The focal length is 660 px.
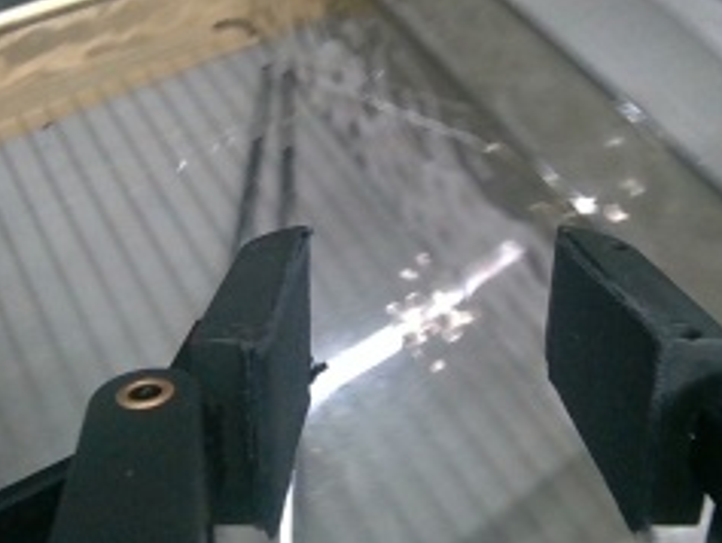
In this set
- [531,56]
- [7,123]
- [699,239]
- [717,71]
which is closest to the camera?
[699,239]

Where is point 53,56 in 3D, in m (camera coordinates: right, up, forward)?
(-0.116, 0.081, 0.247)

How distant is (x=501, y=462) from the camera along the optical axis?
0.200m

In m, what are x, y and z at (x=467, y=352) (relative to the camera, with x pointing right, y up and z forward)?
(0.035, -0.026, 0.215)

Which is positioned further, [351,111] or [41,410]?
[351,111]

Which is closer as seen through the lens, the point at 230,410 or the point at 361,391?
the point at 230,410

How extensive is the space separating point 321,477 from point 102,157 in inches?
5.50

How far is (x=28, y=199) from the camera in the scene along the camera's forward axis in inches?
9.05

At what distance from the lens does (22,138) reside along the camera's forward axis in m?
0.243

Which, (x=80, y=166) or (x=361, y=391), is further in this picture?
(x=80, y=166)

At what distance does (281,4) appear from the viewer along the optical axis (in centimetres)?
24.6

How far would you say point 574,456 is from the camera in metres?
0.202

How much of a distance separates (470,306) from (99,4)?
17.6 cm

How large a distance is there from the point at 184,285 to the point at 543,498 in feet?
0.425

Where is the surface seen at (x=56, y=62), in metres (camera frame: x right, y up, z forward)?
(-0.116, 0.080, 0.249)

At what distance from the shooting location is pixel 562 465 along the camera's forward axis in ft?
0.658

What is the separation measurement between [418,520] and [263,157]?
0.137 m

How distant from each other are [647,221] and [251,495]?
148 mm

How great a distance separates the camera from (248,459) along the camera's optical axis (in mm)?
76

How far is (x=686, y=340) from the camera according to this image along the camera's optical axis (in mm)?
71

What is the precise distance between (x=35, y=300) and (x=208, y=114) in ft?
0.308

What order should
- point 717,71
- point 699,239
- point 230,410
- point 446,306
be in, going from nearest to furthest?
point 230,410 < point 699,239 < point 446,306 < point 717,71

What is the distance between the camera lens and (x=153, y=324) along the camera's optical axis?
0.211m
